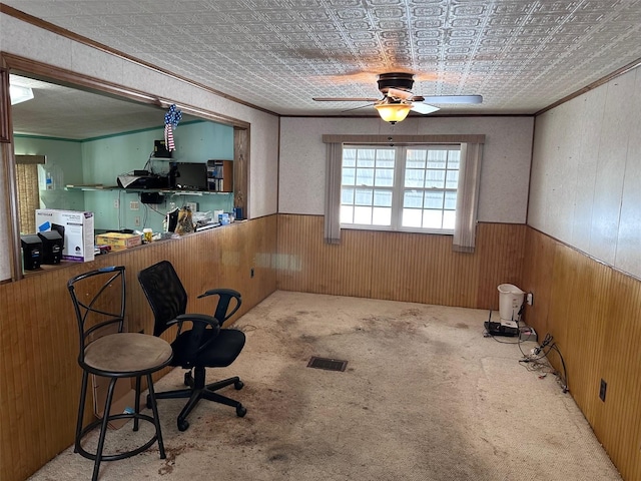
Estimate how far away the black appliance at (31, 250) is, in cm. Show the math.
Endpoints: (30, 234), (34, 270)
Real size ≈ 19.5 cm
Apparent size = √((34 − 30)² + (270 − 234)²) = 36 px
Focal length ≈ 450 px
Depth = focal length × real size / apparent size = 450 × 19.5 / 36 = 243.8 cm
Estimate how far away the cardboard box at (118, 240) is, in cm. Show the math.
Endpoints: (96, 241), (141, 241)
Real size ≈ 31.7 cm
Apparent size = 141 − 96 = 45 px
Depth = focal length × real size / apparent size = 450 × 31.7 / 45 = 317.0 cm
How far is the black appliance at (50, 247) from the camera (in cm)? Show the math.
Endpoints: (51, 230), (51, 264)
Real size ≈ 19.4 cm
Apparent size = 264 − 230 = 34 px
Depth = focal length × real size / apparent size = 450 × 19.4 / 34 = 256.8 cm
